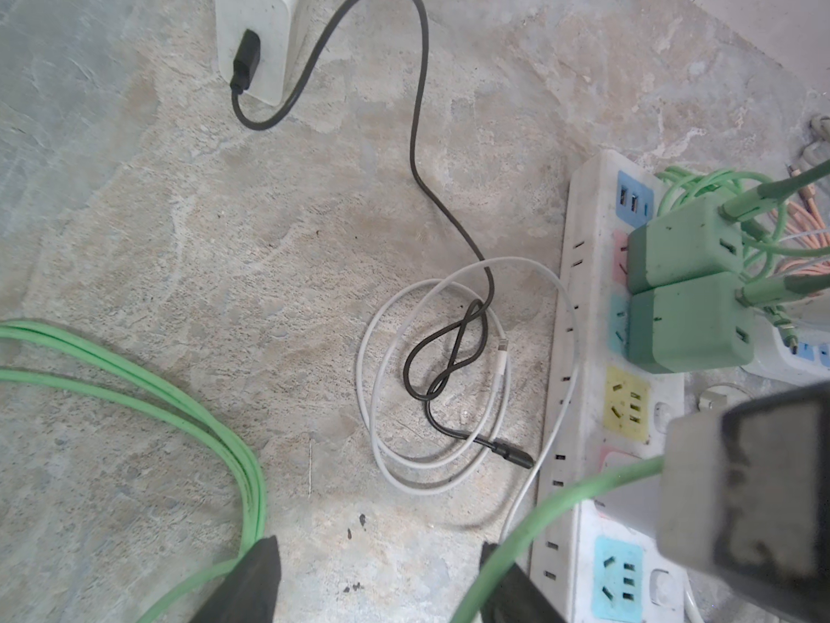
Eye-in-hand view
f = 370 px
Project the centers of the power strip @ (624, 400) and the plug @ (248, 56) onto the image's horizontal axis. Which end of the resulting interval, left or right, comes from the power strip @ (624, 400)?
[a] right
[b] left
[a] right
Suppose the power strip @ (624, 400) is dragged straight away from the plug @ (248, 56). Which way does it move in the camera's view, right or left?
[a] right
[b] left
[a] right
